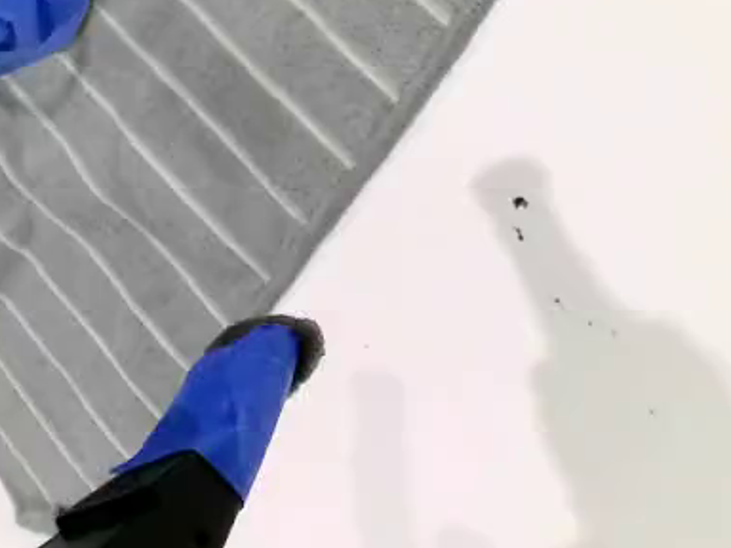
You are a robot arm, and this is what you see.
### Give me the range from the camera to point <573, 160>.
21.8 cm.

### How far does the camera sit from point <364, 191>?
24.9 cm.

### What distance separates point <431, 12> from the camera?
23.0 cm.

